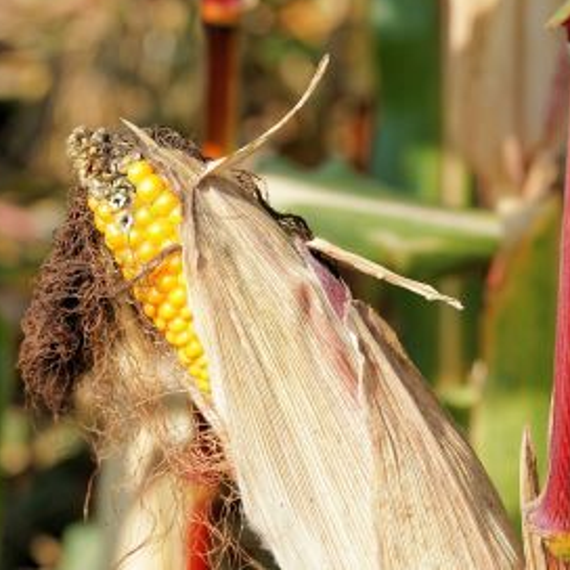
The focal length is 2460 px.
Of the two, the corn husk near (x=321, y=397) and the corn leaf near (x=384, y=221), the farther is the corn leaf.
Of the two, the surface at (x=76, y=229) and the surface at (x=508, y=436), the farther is the surface at (x=508, y=436).
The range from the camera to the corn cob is 911 mm.
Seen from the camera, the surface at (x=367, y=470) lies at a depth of 912 mm.
